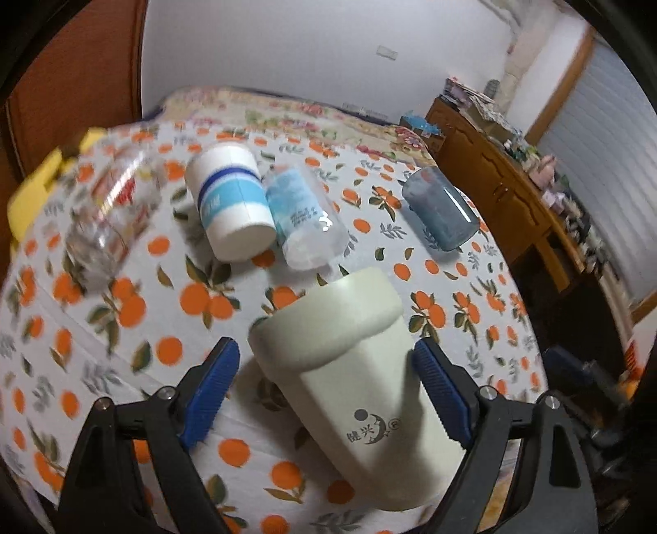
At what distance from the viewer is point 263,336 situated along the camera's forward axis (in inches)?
4.22

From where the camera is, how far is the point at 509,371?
0.229 metres

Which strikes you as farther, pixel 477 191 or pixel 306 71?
pixel 306 71

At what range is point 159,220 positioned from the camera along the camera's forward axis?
0.641 feet

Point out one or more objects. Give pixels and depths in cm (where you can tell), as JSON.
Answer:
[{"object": "orange-print tablecloth", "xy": [123, 329], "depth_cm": 13.7}, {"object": "clear printed glass", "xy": [111, 218]}, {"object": "white-and-blue paper cup", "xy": [230, 210], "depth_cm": 16.2}, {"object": "clear plastic cup", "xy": [304, 222]}, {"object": "cream cup", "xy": [361, 362], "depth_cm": 10.2}, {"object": "blue-grey tumbler", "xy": [439, 214], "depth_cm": 27.1}]

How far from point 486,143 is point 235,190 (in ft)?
5.770

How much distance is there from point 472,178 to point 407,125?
65.1 centimetres

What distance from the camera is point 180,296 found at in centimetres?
16.8

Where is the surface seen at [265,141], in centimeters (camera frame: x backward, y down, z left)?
(-31.3, -18.4, 8.5)

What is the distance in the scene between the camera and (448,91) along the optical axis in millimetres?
1556

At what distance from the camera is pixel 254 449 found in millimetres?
129

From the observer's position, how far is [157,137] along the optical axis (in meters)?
0.258

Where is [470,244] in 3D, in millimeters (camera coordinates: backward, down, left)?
(-336, -43, -219)

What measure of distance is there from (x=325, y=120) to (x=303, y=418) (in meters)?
1.214

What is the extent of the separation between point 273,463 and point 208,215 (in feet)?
0.581

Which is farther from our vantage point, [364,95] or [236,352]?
[364,95]

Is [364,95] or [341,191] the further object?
[364,95]

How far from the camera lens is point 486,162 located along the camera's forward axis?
4.201 feet
